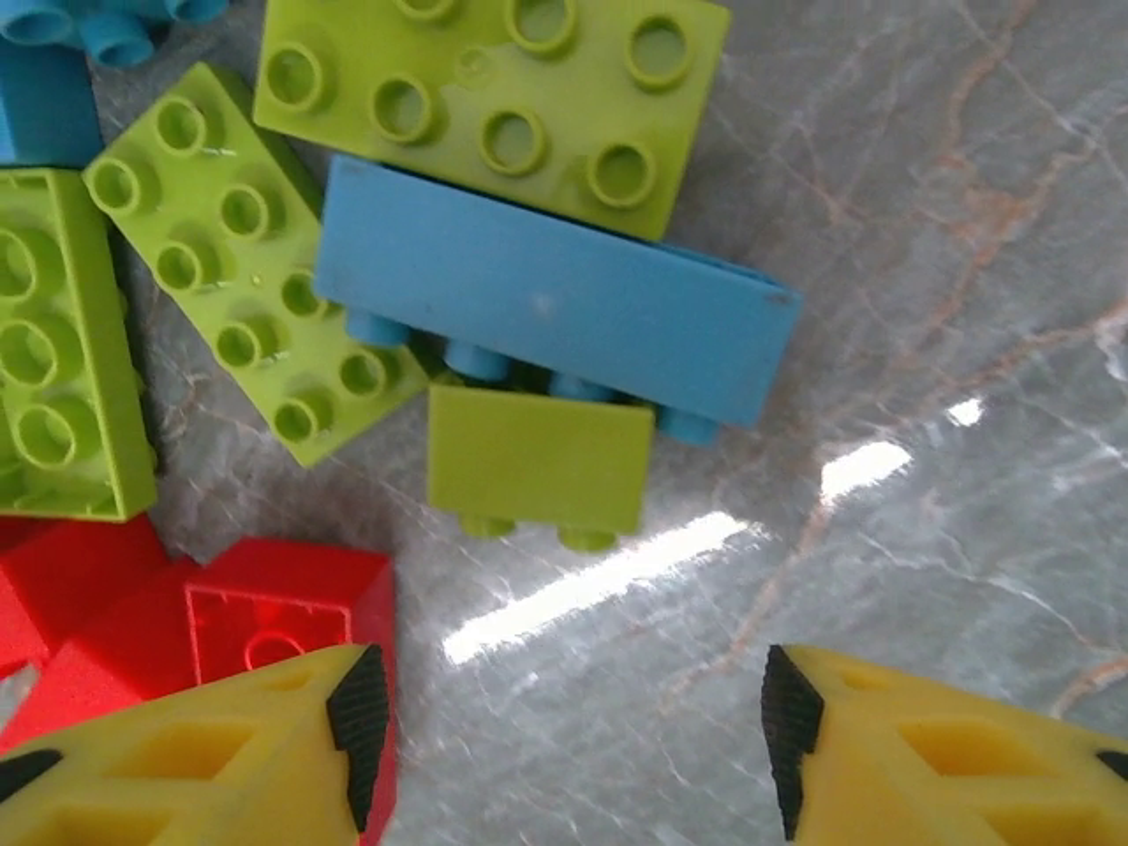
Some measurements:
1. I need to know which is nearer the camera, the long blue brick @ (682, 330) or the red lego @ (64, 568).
The long blue brick
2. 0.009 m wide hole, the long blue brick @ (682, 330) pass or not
No
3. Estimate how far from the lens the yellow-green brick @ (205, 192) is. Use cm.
About 11.6 cm
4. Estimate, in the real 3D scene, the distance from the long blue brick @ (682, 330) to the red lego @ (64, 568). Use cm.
About 11.9 cm
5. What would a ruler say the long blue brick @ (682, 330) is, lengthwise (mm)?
About 63 mm
